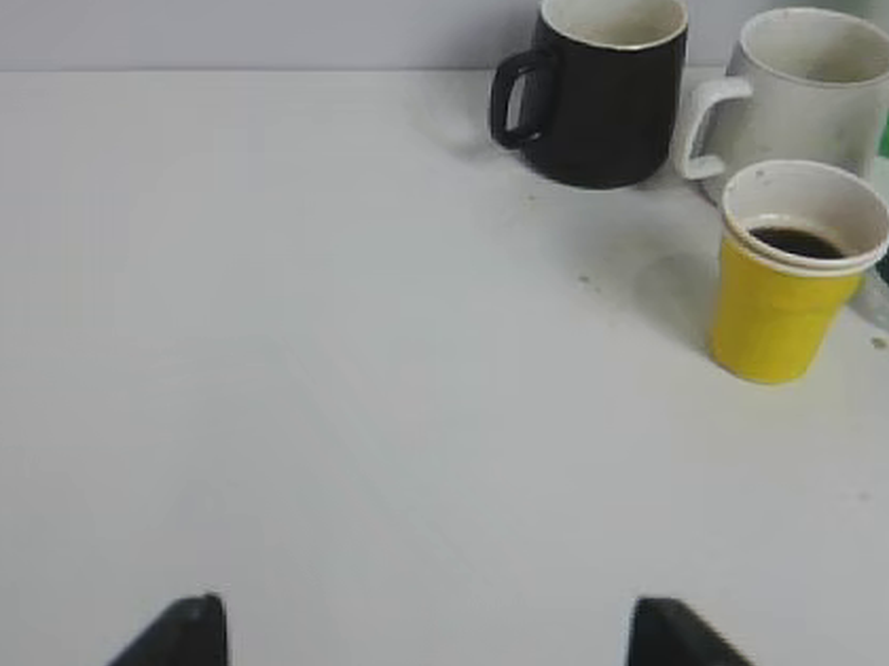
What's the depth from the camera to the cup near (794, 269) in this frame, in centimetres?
44.0
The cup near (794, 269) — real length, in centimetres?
10.0
